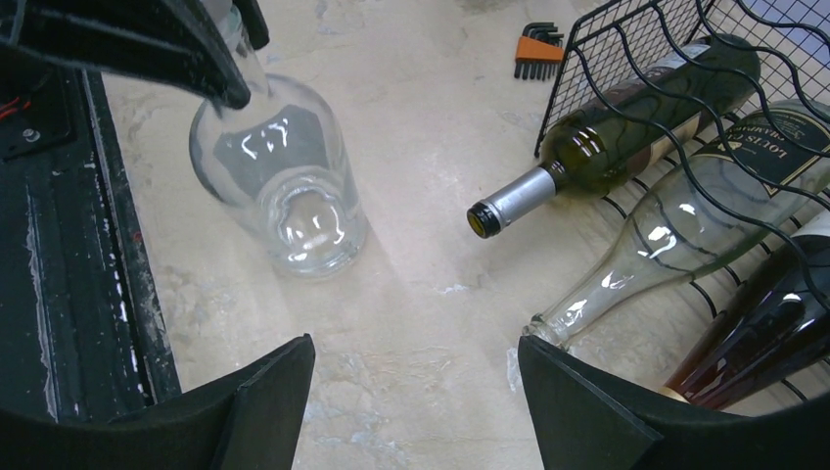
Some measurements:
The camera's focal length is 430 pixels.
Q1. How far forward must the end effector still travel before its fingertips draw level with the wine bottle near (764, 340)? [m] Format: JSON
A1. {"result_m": 0.076}

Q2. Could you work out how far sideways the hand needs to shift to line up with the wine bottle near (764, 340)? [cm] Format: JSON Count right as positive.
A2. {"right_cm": 23.2}

